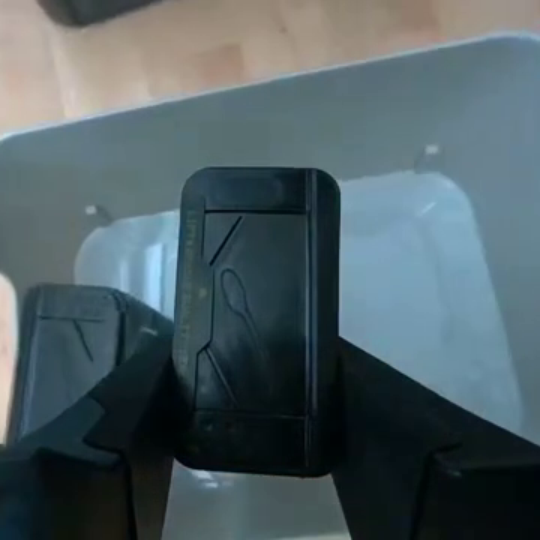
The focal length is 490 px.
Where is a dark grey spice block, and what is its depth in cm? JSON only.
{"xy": [258, 315], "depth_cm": 8.6}
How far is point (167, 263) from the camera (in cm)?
22.3
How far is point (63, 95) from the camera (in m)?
0.250
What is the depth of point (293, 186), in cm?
8.8
